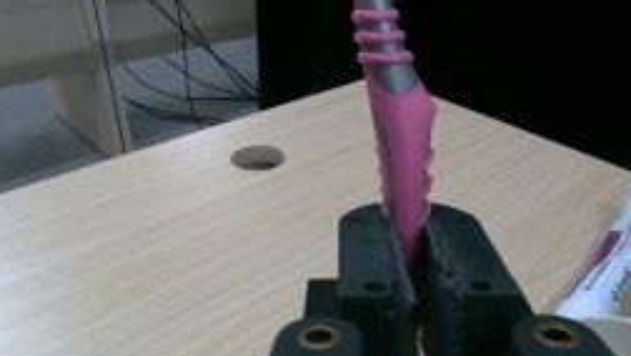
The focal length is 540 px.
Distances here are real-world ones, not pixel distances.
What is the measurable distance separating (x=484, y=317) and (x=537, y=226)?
37.6 cm

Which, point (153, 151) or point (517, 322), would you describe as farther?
point (153, 151)

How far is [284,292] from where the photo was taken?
35.0cm

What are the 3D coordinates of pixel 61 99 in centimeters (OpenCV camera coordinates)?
(-82.2, -25.4, 184.5)

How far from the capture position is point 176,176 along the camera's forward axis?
1.579ft

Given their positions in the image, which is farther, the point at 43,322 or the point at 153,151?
the point at 153,151

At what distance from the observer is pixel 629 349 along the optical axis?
0.649 feet

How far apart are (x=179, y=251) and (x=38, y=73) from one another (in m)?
1.28

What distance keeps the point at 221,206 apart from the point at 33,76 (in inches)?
48.80

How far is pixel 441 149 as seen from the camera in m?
0.53

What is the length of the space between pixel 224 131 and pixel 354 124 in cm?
13.8

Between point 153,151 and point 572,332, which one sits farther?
point 153,151

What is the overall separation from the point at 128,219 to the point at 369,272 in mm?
371

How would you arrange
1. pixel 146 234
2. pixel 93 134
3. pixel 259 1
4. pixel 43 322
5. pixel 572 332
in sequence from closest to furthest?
pixel 572 332 < pixel 43 322 < pixel 146 234 < pixel 259 1 < pixel 93 134

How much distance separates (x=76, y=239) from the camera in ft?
1.31

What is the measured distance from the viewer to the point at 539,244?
0.40m

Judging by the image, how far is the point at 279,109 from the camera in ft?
2.03

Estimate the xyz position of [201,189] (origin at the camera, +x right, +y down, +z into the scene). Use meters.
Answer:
(-0.094, 0.010, 0.462)

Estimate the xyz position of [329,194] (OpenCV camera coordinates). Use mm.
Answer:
(13, 14, 459)

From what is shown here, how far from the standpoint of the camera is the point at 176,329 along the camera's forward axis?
1.055 ft

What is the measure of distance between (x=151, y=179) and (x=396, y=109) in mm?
414

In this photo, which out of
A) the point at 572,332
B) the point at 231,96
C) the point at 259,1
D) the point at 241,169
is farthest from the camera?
the point at 231,96

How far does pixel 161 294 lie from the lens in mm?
348
